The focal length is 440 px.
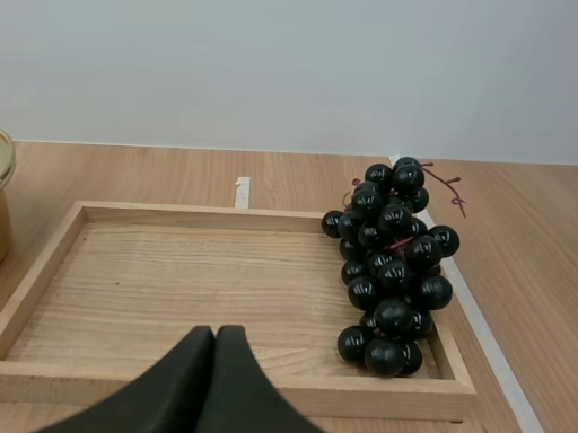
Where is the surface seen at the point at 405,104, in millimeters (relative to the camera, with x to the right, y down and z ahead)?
(120, -116, 462)

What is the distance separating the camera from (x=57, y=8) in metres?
0.392

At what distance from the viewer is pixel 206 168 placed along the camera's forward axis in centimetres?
44.4

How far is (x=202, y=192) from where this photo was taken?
407mm

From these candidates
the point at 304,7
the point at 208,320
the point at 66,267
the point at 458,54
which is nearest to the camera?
the point at 208,320

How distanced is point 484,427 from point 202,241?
21.8 centimetres

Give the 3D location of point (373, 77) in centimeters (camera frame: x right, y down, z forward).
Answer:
(8.3, -13.9, 44.4)

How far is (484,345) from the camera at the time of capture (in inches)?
11.05

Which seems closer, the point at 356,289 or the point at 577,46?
the point at 356,289

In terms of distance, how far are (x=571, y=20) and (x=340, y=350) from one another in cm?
39.0

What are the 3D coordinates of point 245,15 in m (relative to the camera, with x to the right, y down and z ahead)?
(-0.040, -0.186, 0.404)

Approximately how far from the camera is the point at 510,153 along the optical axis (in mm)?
499

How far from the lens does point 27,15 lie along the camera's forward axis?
39.4 centimetres

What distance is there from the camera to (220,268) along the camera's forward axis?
309mm

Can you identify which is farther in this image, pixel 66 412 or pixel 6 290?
pixel 6 290

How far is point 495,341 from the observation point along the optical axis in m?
0.284

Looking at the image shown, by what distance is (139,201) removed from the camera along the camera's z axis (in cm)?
38.6

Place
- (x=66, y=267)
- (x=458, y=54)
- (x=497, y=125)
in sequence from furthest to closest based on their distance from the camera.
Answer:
(x=497, y=125) → (x=458, y=54) → (x=66, y=267)

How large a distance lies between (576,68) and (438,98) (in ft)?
0.438

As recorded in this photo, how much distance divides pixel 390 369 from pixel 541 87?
373 mm

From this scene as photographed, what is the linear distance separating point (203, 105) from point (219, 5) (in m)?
0.098

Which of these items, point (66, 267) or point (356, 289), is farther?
point (66, 267)

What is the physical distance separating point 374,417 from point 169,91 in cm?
35.7
